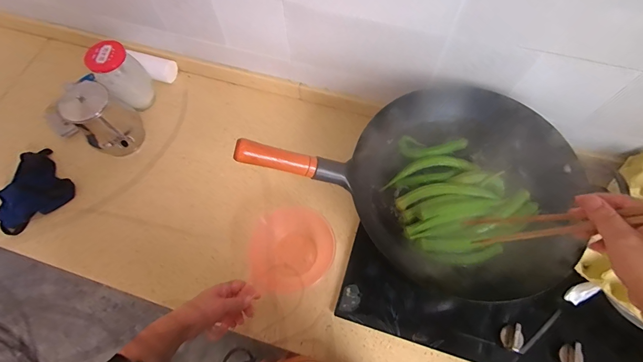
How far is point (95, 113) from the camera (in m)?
0.683
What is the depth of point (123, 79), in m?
0.754
